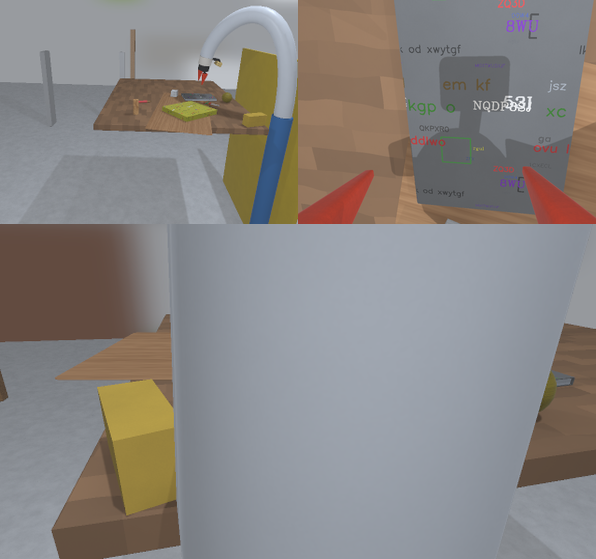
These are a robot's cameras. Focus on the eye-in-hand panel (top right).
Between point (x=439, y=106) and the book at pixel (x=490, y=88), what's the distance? Roughly 4.2 centimetres.
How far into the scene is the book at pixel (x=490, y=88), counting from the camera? Its depth is about 19.1 centimetres.
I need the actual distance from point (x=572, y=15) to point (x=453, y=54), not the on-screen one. It comes to 8.0 centimetres.
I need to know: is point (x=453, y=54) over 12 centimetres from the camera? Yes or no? yes
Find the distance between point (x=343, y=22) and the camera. Somewhere near 20.5 centimetres.
